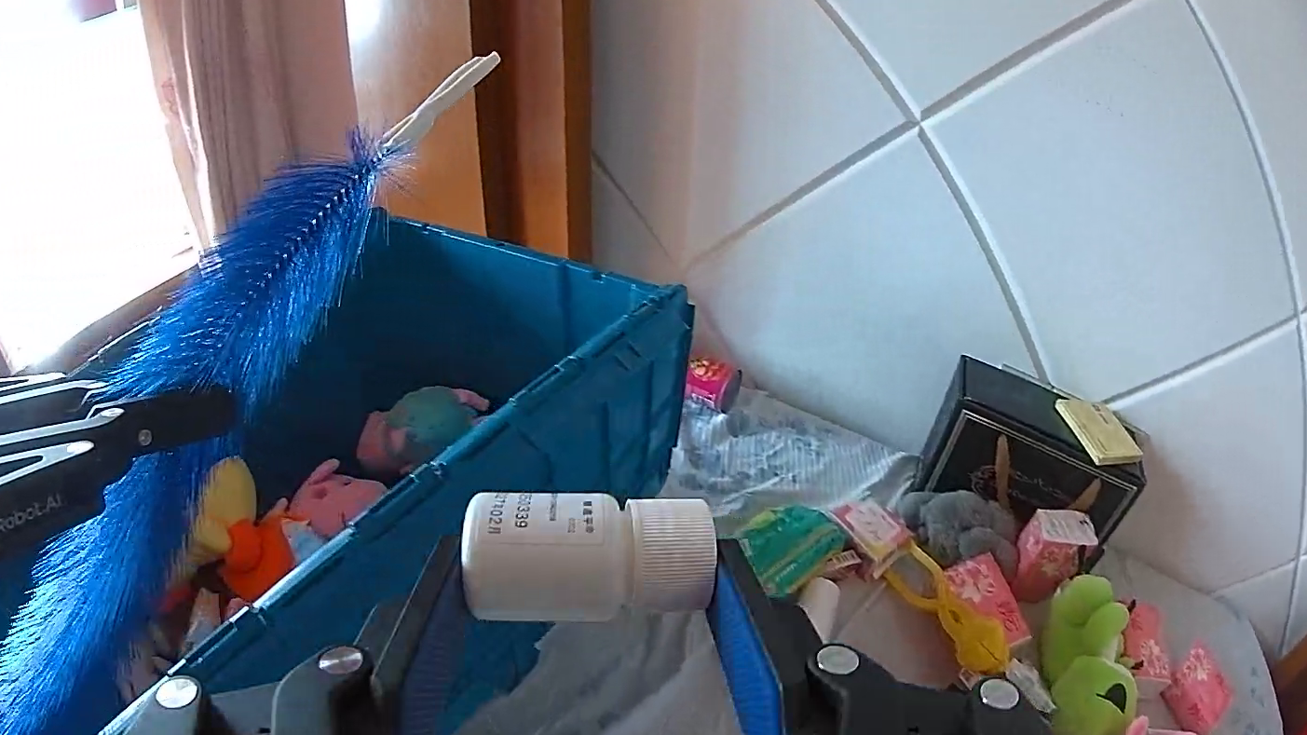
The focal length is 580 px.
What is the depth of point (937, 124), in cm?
50.7
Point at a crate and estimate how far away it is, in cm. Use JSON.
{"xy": [581, 351], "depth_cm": 36.9}
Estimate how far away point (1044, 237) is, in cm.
48.4
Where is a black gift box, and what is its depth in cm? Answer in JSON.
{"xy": [990, 401], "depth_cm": 52.8}
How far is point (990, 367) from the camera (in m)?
0.582
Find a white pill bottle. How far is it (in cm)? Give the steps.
Position in the image: (550, 557)
Opposite edges: (461, 557), (716, 557)
Apparent size = 716 - 461 = 255 px
Actual size ≈ 5.0 cm
Depth = focal length * actual size / apparent size = 580 * 5.0 / 255 = 11.4 cm
